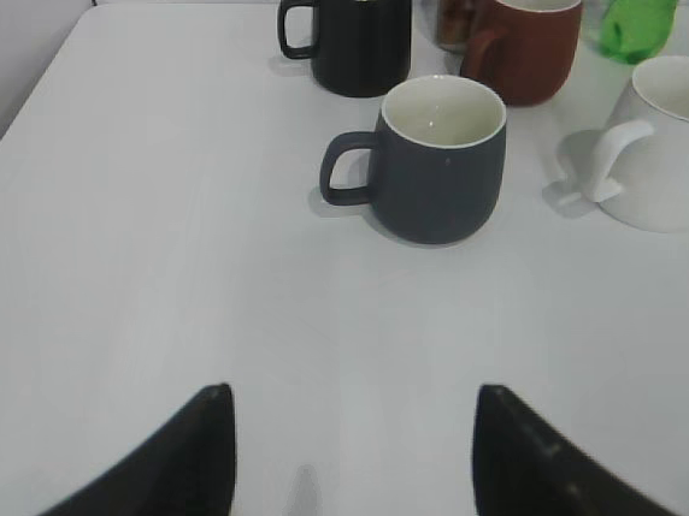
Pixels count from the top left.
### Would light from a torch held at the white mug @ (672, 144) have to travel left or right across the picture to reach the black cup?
left

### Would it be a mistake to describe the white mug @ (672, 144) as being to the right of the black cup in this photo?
no

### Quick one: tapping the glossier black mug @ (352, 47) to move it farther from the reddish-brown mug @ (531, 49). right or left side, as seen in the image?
right

